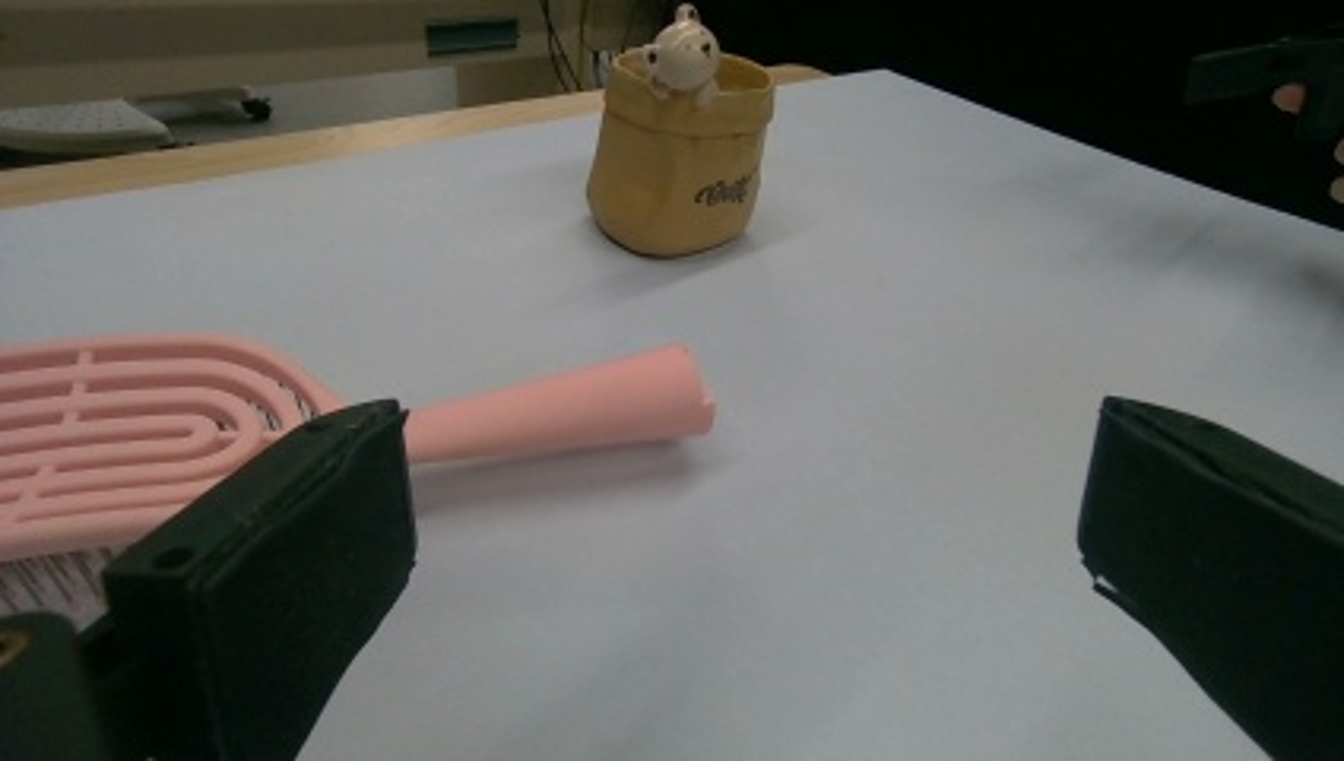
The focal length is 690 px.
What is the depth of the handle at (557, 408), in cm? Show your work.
Physical size ≈ 2.2 cm
Edges: (552, 375), (564, 447)
Apparent size = √((564 - 552)² + (447 - 375)²) = 73 px
Distance = focal length · physical size / apparent size = 690 · 2.2 / 73 = 20.8 cm
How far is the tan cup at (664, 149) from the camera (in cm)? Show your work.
Physical size ≈ 7.5 cm
Edges: (599, 138), (758, 167)
Apparent size = √((758 - 599)² + (167 - 138)²) = 162 px
Distance = focal length · physical size / apparent size = 690 · 7.5 / 162 = 31.9 cm
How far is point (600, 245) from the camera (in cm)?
33.2
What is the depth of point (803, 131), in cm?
50.1
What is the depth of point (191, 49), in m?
1.18
